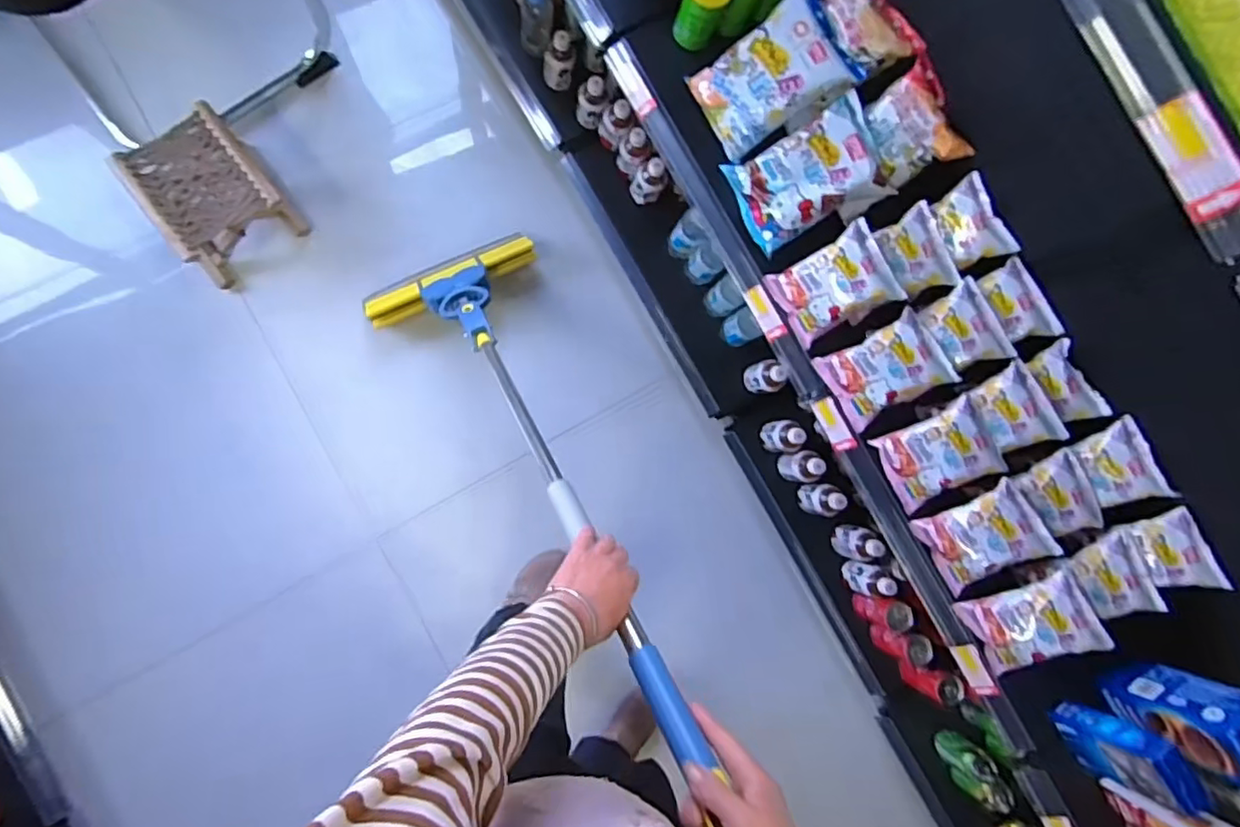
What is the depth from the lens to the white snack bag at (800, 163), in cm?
98.0
